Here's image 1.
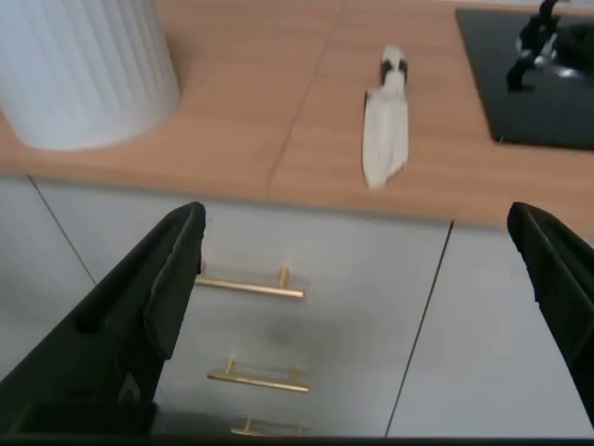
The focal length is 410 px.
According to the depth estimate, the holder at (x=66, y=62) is 32.5 centimetres from the camera.
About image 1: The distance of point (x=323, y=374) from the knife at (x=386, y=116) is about 45.7 centimetres.
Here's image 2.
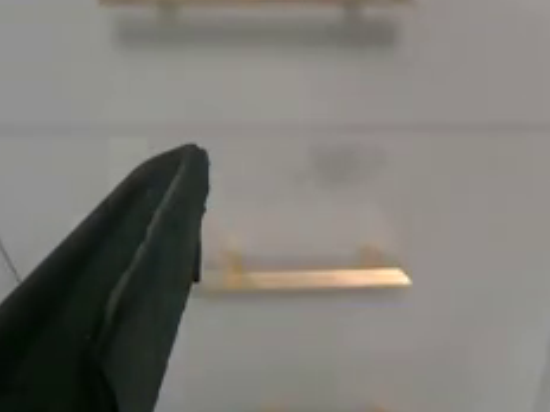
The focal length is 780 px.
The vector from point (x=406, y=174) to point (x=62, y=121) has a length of 21.8 centimetres.
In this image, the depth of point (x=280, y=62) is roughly 46.6 centimetres.
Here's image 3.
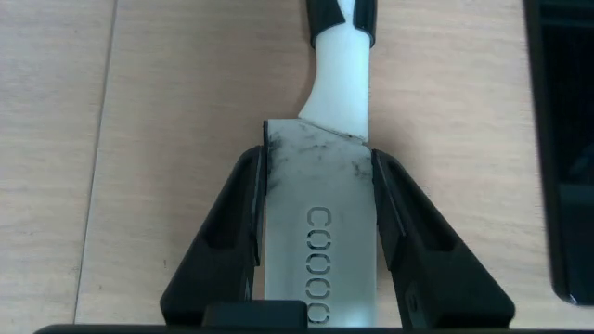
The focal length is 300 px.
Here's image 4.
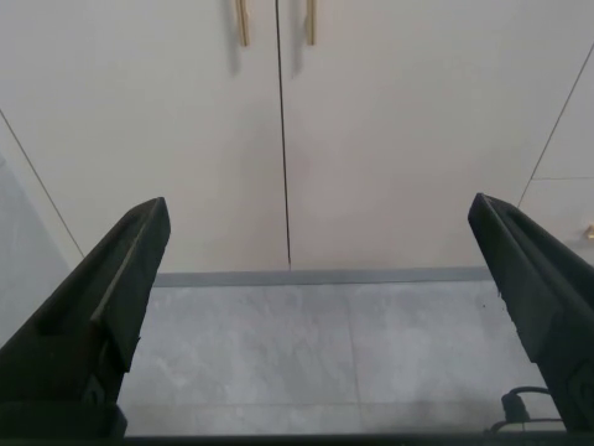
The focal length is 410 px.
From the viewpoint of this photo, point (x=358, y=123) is 60.9 centimetres away.
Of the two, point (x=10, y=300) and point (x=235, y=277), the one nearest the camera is point (x=10, y=300).
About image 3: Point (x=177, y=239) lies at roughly 14.3 centimetres from the camera.
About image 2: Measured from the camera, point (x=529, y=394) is 72.8 centimetres away.
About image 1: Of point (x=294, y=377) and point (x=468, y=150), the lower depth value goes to point (x=468, y=150).
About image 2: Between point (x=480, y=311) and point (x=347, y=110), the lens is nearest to point (x=347, y=110).
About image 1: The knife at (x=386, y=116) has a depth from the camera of 37.3 centimetres.
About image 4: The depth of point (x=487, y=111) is 60.2 centimetres.
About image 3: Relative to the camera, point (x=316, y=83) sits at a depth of 13.9 centimetres.
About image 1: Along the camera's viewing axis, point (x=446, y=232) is 35.8 centimetres out.
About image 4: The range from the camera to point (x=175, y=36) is 51.0 centimetres.
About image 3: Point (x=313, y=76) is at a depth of 15.4 centimetres.
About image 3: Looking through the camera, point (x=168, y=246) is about 14.3 centimetres away.
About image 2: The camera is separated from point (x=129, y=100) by 49.4 centimetres.
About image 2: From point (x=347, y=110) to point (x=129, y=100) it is 13.1 centimetres.
